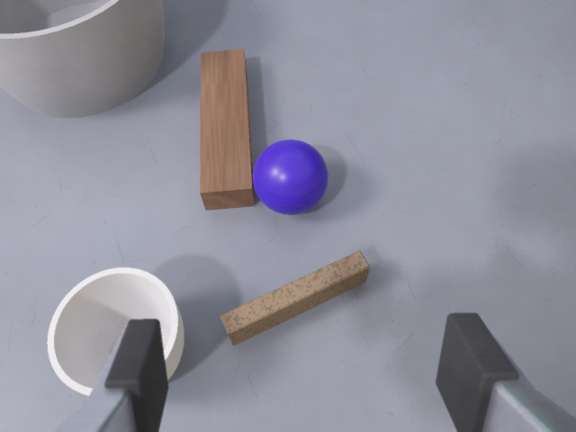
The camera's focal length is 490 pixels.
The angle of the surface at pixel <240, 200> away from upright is 0°.
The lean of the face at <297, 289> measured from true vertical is 90°.
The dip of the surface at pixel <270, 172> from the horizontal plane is 38°.
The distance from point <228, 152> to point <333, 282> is 10 centimetres.
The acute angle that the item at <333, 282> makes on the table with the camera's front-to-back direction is 65°.
